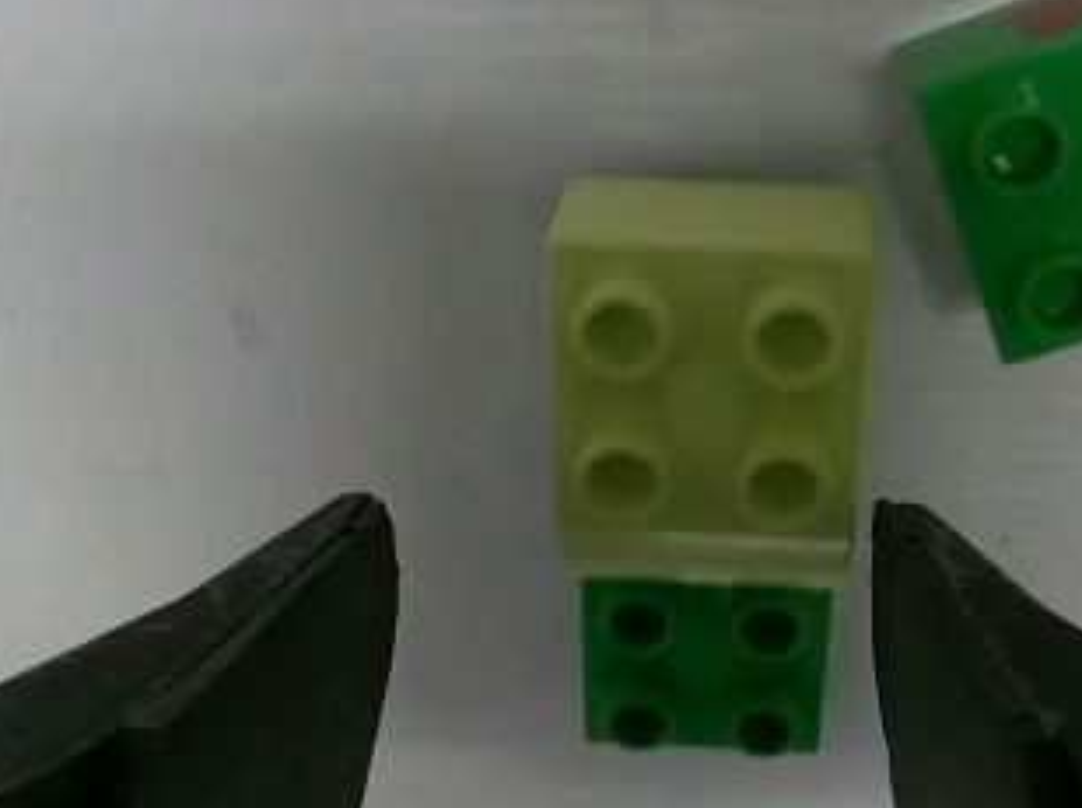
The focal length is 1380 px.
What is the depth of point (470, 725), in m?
0.20
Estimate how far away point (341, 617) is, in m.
0.13
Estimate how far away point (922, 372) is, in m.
0.17
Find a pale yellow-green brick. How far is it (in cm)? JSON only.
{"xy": [712, 376], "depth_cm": 13.5}
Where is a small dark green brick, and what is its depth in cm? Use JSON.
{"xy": [698, 659], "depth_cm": 17.3}
